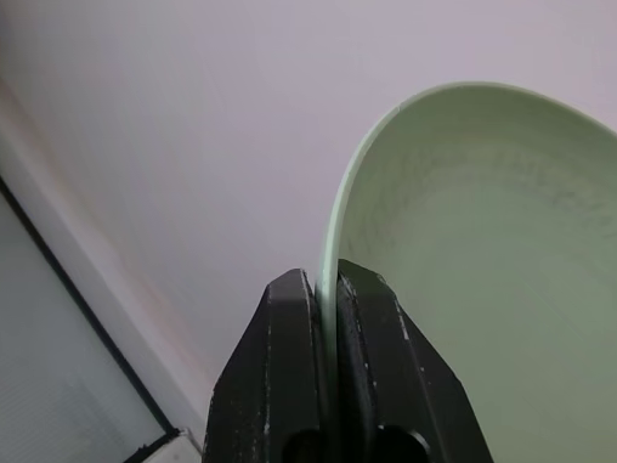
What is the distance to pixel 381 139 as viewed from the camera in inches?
4.72

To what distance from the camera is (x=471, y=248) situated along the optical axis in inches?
5.89

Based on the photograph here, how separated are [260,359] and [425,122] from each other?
95 millimetres

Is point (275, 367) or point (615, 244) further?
point (615, 244)

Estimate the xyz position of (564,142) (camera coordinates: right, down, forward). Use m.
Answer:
(0.087, -0.030, 0.169)

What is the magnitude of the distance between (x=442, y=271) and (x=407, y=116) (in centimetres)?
4.6

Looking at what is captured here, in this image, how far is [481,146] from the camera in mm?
157

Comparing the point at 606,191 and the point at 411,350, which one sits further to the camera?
the point at 606,191

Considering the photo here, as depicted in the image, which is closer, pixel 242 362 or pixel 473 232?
pixel 242 362

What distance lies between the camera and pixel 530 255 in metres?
0.160

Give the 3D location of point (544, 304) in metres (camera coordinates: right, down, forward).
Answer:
(0.075, 0.023, 0.157)

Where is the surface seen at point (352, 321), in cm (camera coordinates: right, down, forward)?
(0.7, 1.4, 7.4)

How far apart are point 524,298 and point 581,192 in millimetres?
48

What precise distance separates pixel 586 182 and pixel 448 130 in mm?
62

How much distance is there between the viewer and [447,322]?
13.8 centimetres

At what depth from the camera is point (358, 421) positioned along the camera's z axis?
0.213 ft

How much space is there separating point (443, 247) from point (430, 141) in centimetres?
3.1

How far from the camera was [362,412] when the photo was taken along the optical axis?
64 mm

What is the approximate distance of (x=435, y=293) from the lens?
5.47 inches

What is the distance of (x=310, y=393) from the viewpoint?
0.062 m
